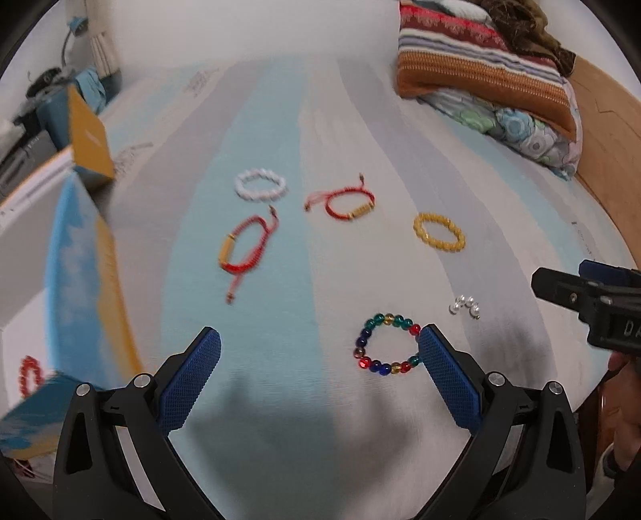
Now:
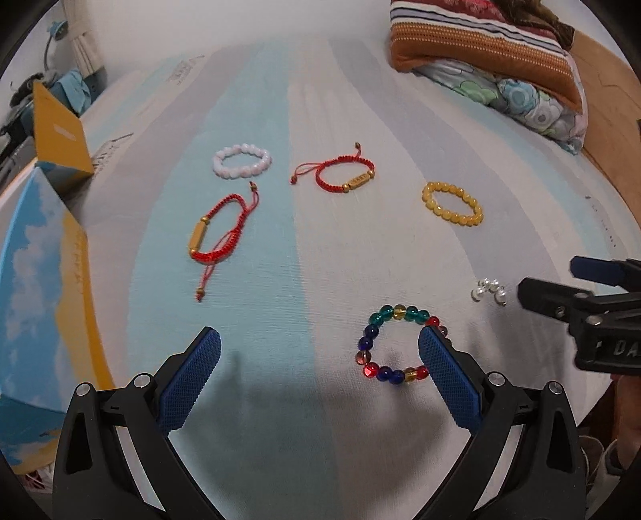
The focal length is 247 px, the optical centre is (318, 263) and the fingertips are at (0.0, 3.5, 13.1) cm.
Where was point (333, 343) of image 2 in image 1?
[335, 341]
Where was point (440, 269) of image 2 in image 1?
[423, 287]
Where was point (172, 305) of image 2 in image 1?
[206, 307]
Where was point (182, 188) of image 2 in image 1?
[208, 205]
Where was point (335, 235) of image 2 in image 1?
[341, 257]
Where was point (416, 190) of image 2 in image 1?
[409, 220]
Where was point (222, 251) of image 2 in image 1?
[249, 264]
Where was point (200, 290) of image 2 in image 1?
[231, 296]
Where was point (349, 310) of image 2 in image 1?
[349, 316]
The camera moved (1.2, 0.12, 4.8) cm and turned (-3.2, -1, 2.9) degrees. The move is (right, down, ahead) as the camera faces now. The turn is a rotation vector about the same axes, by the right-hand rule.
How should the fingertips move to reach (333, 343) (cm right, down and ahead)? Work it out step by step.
Match in image 1: (335, 341)
Lens distortion: small
With the camera's turn undone = (335, 341) rotated by (3.2, 1, -2.9) degrees = (343, 325)
Parallax in y = 325 - 343 = -18 px
Pixels from centre = 325 - 263 = 62 px
Depth = (focal length * move down - pixels from centre * move ahead) / parallax = (247 * 0.12 - 62 * 4.8) / (-18) = (29.64 - 297.6) / (-18) = -267.96 / (-18) = 14.9 cm
Right of the camera ≈ 0.9 cm
Down from the camera ≈ 5.1 cm
Offset = (right, down, depth) - fingertips = (0.9, 5.1, 14.9) - (0.0, 3.5, 13.1) = (0.9, 1.6, 1.8) cm
Would closing now pinch that exact spot? no
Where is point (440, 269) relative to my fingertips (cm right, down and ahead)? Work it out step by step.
Match in image 1: (423, 287)
Lens distortion: too large to triangulate
Estimated depth ≈ 18.8 cm
Right of the camera ≈ 10.1 cm
Down from the camera ≈ 0.6 cm
Offset = (right, down, depth) - fingertips = (10.1, 0.6, 18.8) - (0.0, 3.5, 13.1) = (10.1, -2.9, 5.7) cm
Would closing now pinch that exact spot? no
